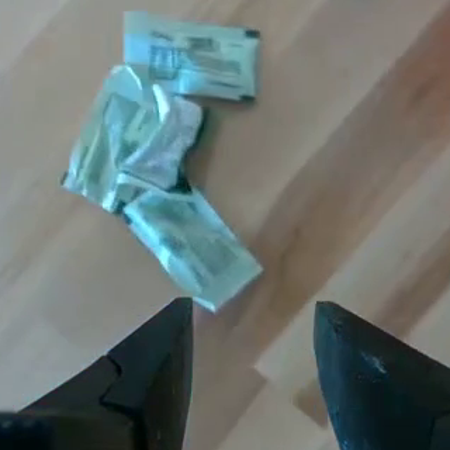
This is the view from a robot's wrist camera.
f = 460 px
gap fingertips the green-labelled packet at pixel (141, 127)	13 cm
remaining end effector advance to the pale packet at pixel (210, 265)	9 cm
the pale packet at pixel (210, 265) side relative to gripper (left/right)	left
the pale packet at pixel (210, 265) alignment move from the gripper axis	left: 1 cm, down: 2 cm
